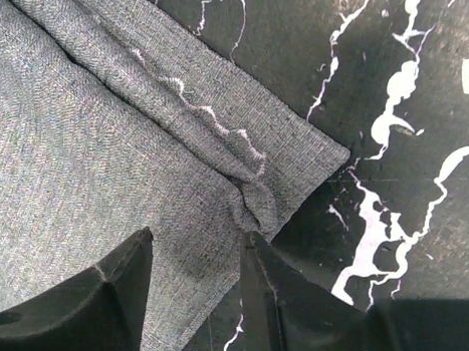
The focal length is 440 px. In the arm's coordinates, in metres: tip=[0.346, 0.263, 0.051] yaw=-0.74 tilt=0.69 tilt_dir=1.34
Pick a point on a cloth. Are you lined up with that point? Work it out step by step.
Cloth: pixel (21, 121)
Spot straight below the gripper: (224, 212)
Offset right in the picture ≈ -0.099 m
Offset up in the picture ≈ 0.033 m
Picture right, in the arm's axes = (cos(yaw), sin(yaw)) = (cos(-0.74), sin(-0.74)) = (0.738, -0.674)
Picture up, in the arm's axes = (-sin(yaw), cos(yaw)) = (0.674, 0.738)
Move = offset right × picture right + offset up × picture up = -0.099 × (0.738, -0.674) + 0.033 × (0.674, 0.738) = (-0.051, 0.091) m
Goal = tip + move = (0.346, 0.263) + (-0.051, 0.091) = (0.295, 0.354) m
Length of the move = √((-0.051)² + 0.091²) = 0.104 m
Lined up (within 0.02 m)? 0.104 ≥ 0.02, so no
